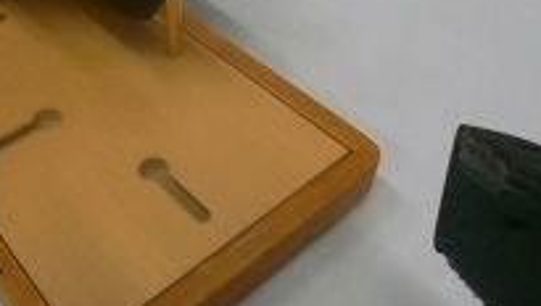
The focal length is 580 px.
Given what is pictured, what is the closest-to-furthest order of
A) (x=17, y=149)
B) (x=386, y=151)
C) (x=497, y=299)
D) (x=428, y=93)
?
(x=497, y=299) < (x=17, y=149) < (x=386, y=151) < (x=428, y=93)

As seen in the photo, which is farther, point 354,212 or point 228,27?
point 228,27

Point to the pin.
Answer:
(175, 11)

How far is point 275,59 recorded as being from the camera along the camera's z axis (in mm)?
255

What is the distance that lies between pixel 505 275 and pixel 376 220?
11.3 centimetres

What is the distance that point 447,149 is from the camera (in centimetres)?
22.8

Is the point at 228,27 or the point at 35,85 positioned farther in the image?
the point at 228,27

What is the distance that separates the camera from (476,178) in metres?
0.095

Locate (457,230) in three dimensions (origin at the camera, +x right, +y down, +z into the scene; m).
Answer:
(0.029, 0.012, 0.100)

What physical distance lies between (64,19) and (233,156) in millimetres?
102

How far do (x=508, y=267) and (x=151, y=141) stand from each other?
125 millimetres

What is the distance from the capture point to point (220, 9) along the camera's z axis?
0.277 m

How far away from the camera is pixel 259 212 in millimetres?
174

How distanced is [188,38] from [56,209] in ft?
0.302

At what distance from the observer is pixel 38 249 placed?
0.517ft

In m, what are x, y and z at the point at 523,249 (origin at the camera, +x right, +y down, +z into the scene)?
(0.033, 0.013, 0.086)

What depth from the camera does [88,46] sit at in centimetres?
21.8

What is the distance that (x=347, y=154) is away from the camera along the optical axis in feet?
0.634
